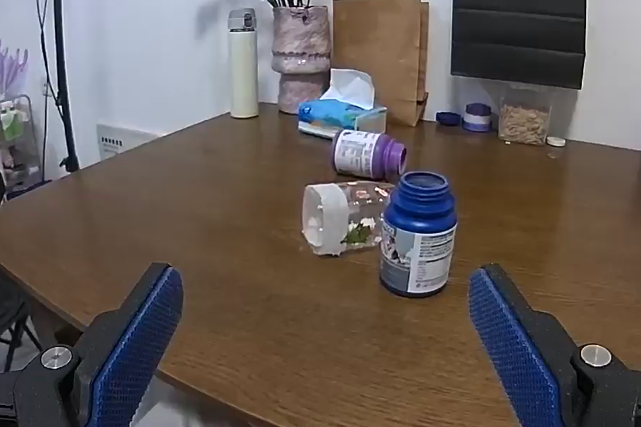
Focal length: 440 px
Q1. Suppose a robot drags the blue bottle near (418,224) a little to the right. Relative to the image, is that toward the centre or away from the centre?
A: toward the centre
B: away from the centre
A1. B

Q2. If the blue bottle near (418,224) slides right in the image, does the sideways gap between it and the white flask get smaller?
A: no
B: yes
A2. A

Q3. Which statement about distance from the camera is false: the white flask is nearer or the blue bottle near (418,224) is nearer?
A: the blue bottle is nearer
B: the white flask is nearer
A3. B

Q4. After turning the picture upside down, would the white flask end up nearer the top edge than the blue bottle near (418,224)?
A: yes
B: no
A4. B

